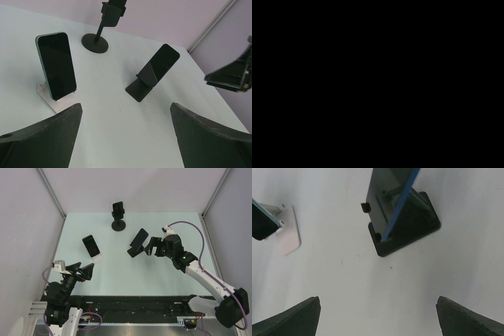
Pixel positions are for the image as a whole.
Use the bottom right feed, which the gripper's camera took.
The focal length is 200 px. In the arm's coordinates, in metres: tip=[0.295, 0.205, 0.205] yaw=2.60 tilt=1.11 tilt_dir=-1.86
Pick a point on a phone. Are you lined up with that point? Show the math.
Phone: at (404, 194)
Where the gripper would land, going straight down: (433, 306)
Error right in the image ≈ 0.008 m, ignoring height (the point only appears left of the landing spot because of the viewpoint)
Error up in the image ≈ 0.107 m
Image right, in the arm's axes = (cos(yaw), sin(yaw)) = (cos(2.60), sin(2.60)) = (-0.857, 0.516)
Image up, in the arm's axes = (-sin(yaw), cos(yaw)) = (-0.516, -0.857)
Move = error right × image right + error up × image up = 0.008 × (-0.857, 0.516) + 0.107 × (-0.516, -0.857) = (-0.062, -0.088) m
Goal = tip + move = (0.295, 0.205) + (-0.062, -0.088) = (0.233, 0.117) m
Length of the move = √((-0.062)² + (-0.088)²) = 0.108 m
Lined up (within 0.02 m)? 0.108 ≥ 0.02, so no
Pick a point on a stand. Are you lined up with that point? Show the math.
Stand: at (416, 220)
Where the gripper would land, going straight down: (433, 306)
Error right in the image ≈ -0.017 m
Error up in the image ≈ 0.137 m
Image right, in the arm's axes = (cos(yaw), sin(yaw)) = (cos(2.60), sin(2.60)) = (-0.857, 0.516)
Image up, in the arm's axes = (-sin(yaw), cos(yaw)) = (-0.516, -0.857)
Move = error right × image right + error up × image up = -0.017 × (-0.857, 0.516) + 0.137 × (-0.516, -0.857) = (-0.056, -0.126) m
Goal = tip + move = (0.295, 0.205) + (-0.056, -0.126) = (0.239, 0.079) m
Length of the move = √((-0.056)² + (-0.126)²) = 0.138 m
Lined up (within 0.02 m)? 0.138 ≥ 0.02, so no
